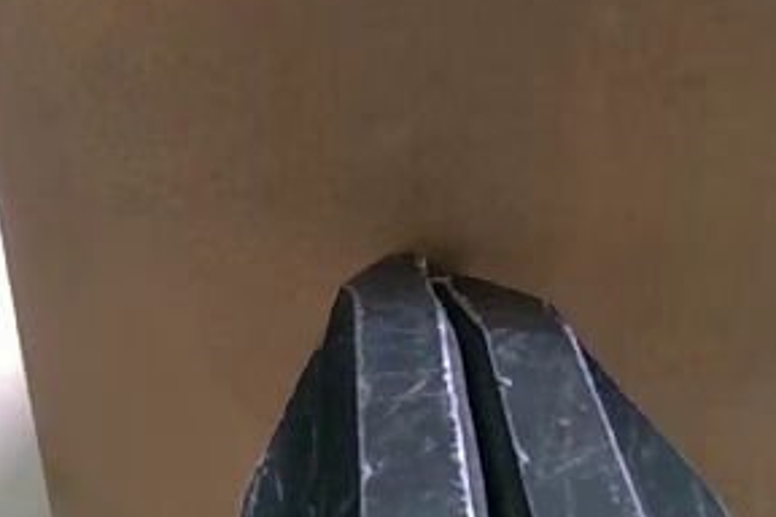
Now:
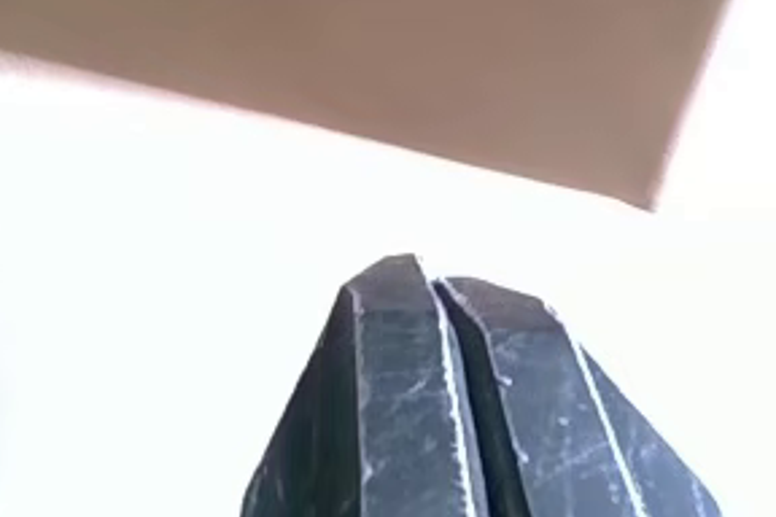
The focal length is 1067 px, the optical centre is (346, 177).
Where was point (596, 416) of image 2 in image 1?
on the gripper
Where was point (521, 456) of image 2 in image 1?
on the gripper
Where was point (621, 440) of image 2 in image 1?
on the gripper
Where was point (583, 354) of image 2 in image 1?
on the gripper
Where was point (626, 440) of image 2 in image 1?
on the gripper
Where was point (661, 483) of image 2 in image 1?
on the gripper
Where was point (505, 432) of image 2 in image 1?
on the gripper
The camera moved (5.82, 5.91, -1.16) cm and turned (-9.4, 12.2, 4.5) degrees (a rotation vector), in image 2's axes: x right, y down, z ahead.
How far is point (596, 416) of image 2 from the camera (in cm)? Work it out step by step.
In image 1: it moves with the camera, so can't triangulate
Depth ≈ 6.8 cm
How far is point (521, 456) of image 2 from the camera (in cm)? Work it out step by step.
In image 1: it moves with the camera, so can't triangulate
Depth ≈ 6.4 cm
